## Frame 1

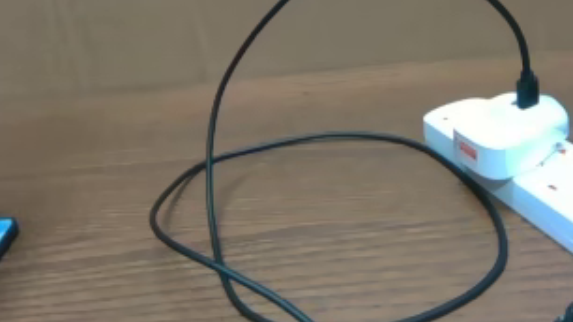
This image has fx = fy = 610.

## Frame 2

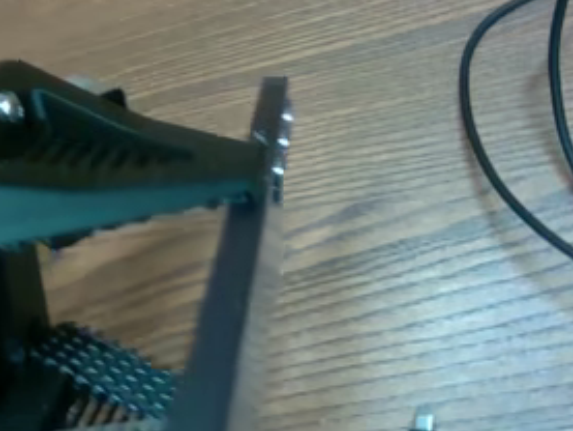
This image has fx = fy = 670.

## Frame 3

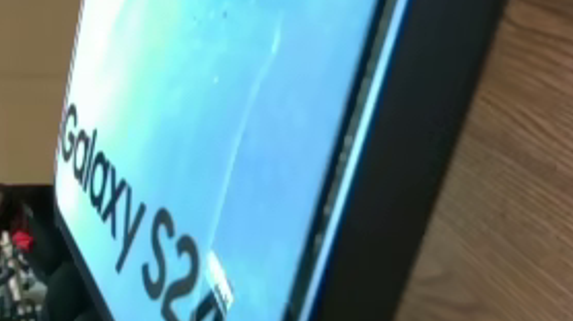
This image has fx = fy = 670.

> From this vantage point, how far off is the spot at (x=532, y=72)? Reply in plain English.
Somewhere near 38.4 cm.
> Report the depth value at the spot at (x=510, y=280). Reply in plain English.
39.2 cm from the camera.
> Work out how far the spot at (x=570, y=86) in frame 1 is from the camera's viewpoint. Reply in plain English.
52.1 cm, roughly.
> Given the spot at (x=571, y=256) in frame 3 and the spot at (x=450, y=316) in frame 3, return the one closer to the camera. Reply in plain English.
The closer one is the spot at (x=571, y=256) in frame 3.
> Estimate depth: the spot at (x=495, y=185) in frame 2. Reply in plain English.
Looks like 33.1 cm.
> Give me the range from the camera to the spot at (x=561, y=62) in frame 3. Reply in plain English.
Looks like 37.0 cm.
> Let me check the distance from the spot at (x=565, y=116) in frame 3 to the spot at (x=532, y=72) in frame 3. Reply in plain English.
About 3.2 cm.
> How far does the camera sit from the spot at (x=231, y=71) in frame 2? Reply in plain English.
It's 40.1 cm away.
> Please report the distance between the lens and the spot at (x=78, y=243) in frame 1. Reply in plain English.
Estimated at 43.9 cm.
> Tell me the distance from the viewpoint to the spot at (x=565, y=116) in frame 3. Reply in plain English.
Close to 36.6 cm.
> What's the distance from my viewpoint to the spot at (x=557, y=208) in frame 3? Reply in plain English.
The depth is 36.8 cm.
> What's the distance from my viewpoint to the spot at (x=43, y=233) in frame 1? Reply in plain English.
Looks like 45.6 cm.
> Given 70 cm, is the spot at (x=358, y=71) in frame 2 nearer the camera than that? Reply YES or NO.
YES
